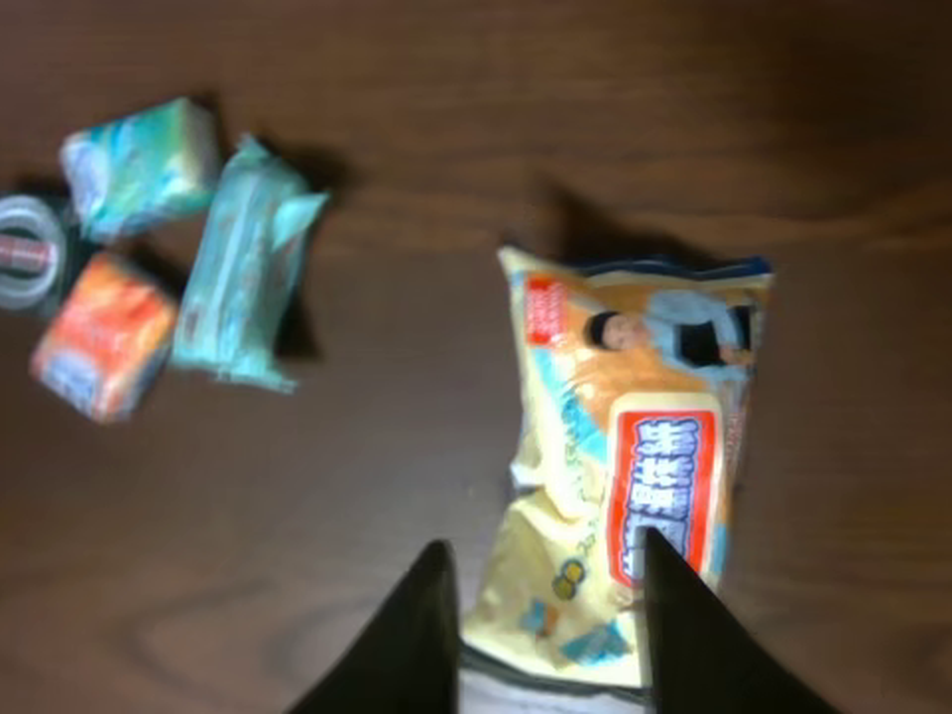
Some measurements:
The longest visible dimension of the orange packet at (106,340) is 7.8 centimeters.
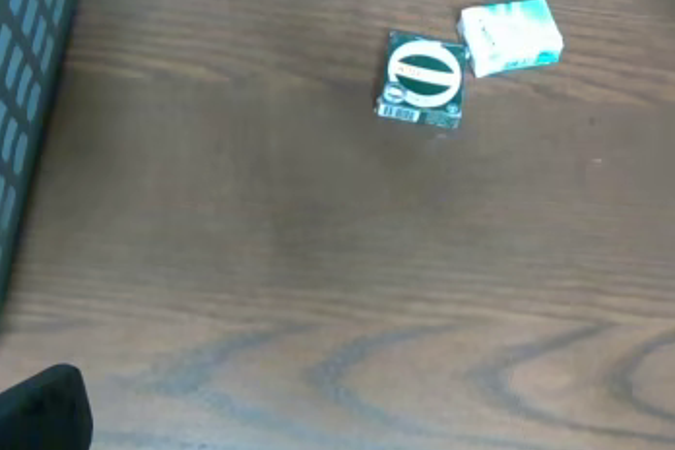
The longest visible dimension of the teal-and-white box at (511,33) is 7.4 centimeters.
